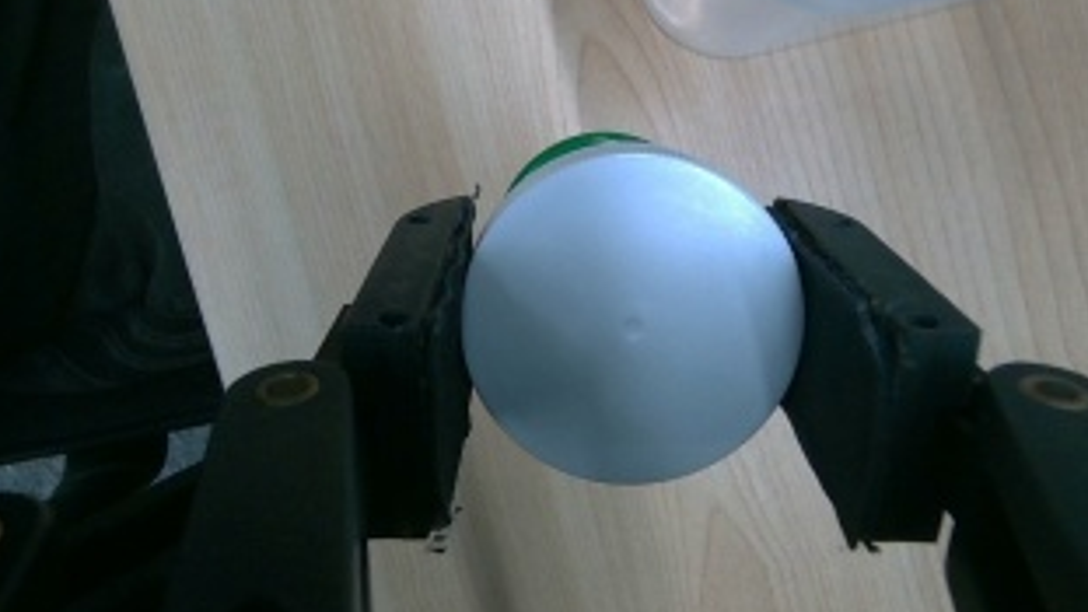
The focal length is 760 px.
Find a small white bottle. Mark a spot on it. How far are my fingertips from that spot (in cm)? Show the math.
Where the fingertips would meet: pixel (615, 253), depth ≈ 11.2 cm
Small white bottle: pixel (627, 316), depth ≈ 8.6 cm
Forward = object depth − fingertip depth = 8.6 − 11.2 = -2.6 cm
Right of the fingertips ≈ -0.1 cm
Down from the fingertips ≈ 0.6 cm
Straight-line distance = √(forward² + right² + down²) = √((-2.6)² + (-0.1)² + 0.6²) = 2.7 cm
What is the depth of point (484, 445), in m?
0.23
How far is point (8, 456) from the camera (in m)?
0.39
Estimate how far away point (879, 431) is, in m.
0.07
